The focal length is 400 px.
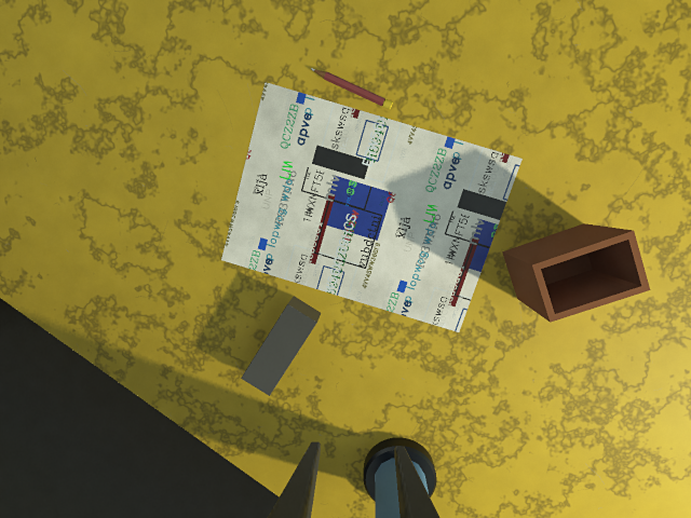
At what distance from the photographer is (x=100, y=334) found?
1.663ft

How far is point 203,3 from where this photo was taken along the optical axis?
437 millimetres

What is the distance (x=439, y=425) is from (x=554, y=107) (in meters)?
0.391

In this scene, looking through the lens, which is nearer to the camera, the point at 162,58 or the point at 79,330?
the point at 162,58

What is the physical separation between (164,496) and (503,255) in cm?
58.4

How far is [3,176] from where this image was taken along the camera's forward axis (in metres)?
0.482

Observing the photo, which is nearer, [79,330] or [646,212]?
[646,212]

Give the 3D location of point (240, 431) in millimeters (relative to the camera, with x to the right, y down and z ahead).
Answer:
(-136, 222, 517)

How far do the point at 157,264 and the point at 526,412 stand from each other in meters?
0.484

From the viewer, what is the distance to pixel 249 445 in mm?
519

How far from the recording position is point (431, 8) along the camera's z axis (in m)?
0.423

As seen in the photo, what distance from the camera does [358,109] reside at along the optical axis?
44.4cm

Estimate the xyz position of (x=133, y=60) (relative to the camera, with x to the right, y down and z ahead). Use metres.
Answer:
(-0.239, -0.223, 0.451)

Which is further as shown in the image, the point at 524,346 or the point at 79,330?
the point at 79,330

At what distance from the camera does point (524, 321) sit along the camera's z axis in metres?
0.471

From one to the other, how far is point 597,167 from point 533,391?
0.878ft

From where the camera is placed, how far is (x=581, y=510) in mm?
505
